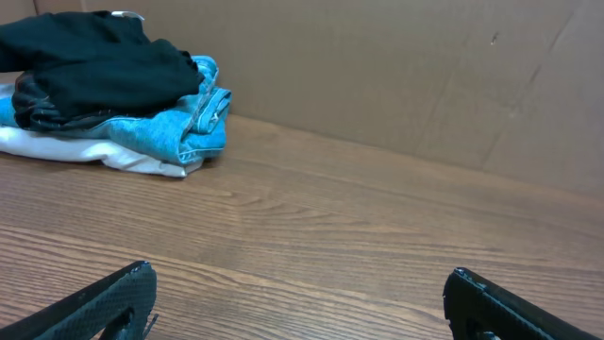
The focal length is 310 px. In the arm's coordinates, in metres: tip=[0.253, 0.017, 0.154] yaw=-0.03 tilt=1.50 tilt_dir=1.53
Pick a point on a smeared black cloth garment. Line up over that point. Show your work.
Smeared black cloth garment: pixel (104, 75)
Spot straight below the gripper: below the picture
Error right in the picture ~ -0.222 m
Error up in the picture ~ 0.287 m
Picture right, in the arm's axes = (cos(yaw), sin(yaw)) = (cos(-0.03), sin(-0.03)) = (1.000, -0.030)
Picture up, in the arm's axes = (-sin(yaw), cos(yaw)) = (0.030, 1.000)
Move = error right * picture right + error up * picture up = -0.222 * (1.000, -0.030) + 0.287 * (0.030, 1.000) = (-0.213, 0.294) m
Goal = tip + move = (0.253, 0.017) + (-0.213, 0.294) = (0.040, 0.311) m
Distance to move = sqrt((-0.213)**2 + 0.294**2) = 0.363 m
Lined up before moving (within 0.02 m)? 0.363 >= 0.02, so no
